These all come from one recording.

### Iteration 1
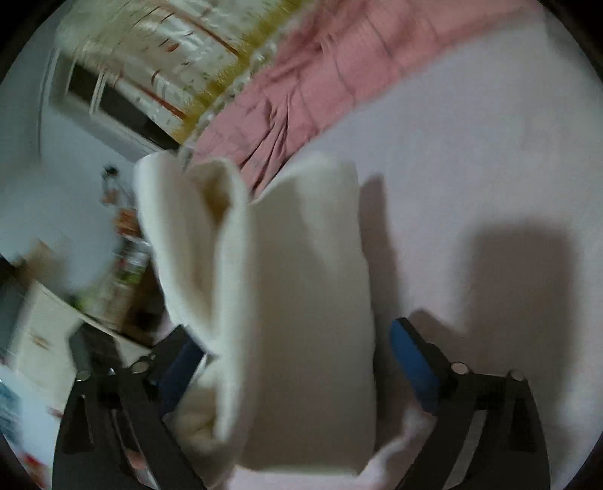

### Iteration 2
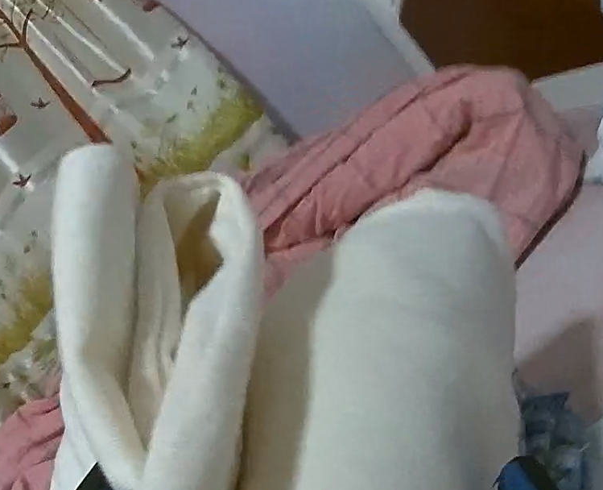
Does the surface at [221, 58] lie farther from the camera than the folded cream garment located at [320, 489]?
yes
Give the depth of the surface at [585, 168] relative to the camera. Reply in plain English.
About 0.529 m from the camera.
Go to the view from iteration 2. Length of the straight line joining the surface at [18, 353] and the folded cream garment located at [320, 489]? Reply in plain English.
That's roughly 1.391 m.
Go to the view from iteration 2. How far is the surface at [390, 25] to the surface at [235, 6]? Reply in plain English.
Around 0.404 m.
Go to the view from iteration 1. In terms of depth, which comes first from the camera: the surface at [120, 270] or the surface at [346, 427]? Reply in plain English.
The closer one is the surface at [346, 427].
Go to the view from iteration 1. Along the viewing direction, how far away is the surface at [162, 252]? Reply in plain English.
I'd say 0.081 m.
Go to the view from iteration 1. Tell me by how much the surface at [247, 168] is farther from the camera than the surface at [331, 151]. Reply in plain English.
Estimated 0.182 m.
